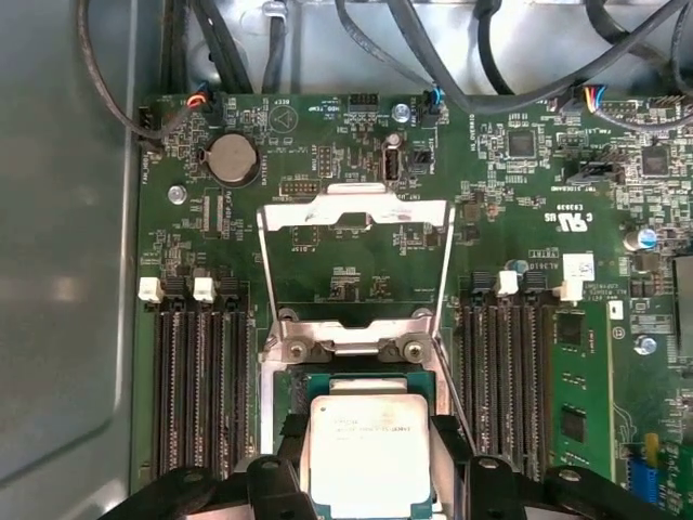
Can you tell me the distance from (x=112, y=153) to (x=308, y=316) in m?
0.099

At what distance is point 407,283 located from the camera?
0.584 feet

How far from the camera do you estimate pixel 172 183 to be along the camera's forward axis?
0.180 m

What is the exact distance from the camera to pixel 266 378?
0.564ft

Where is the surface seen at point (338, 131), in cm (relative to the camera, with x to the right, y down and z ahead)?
(-0.2, -5.7, 18.3)

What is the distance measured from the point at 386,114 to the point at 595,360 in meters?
0.125

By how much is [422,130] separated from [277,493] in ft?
0.486

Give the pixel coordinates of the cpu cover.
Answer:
[357, 211]

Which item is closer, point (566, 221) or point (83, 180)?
point (83, 180)

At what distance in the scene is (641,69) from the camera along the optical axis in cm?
19.7

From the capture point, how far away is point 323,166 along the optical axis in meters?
0.182

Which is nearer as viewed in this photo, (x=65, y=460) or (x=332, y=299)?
(x=65, y=460)

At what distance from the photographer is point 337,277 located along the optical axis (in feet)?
0.584

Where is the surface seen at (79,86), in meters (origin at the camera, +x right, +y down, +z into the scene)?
(-0.089, -0.060, 0.144)

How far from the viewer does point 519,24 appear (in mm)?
202

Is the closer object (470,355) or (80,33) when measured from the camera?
(80,33)

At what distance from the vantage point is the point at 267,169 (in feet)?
0.595

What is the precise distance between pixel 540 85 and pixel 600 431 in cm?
15.2
